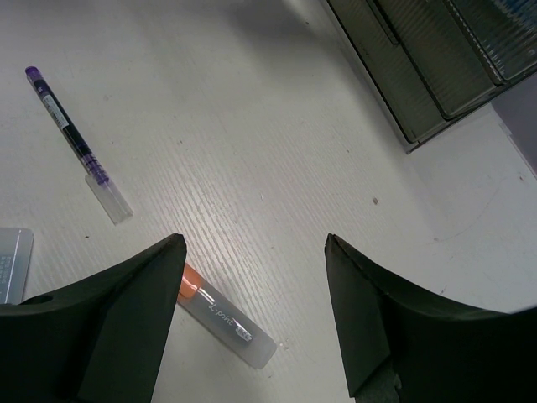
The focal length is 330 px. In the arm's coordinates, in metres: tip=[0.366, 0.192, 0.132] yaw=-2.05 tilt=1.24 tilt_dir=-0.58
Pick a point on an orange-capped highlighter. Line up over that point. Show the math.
Orange-capped highlighter: pixel (198, 297)
Spot straight below the gripper: (217, 275)
Gap right in the picture ≈ -0.014 m
Gap up in the picture ≈ -0.018 m
Picture right, in the arm's axes = (cos(yaw), sin(yaw)) = (cos(-2.05), sin(-2.05)) = (-0.461, -0.887)
Picture up, in the arm's axes = (-sin(yaw), cos(yaw)) = (0.887, -0.461)
Move = gap right · picture right + gap up · picture up = -0.014 · (-0.461, -0.887) + (-0.018) · (0.887, -0.461) = (-0.010, 0.021) m
Target = tip + move = (0.366, 0.192) + (-0.010, 0.021) = (0.356, 0.213) m
Length of the move = √((-0.010)² + 0.021²) = 0.023 m
Lined up to begin with (within 0.02 m)? 0.023 ≥ 0.02, so no
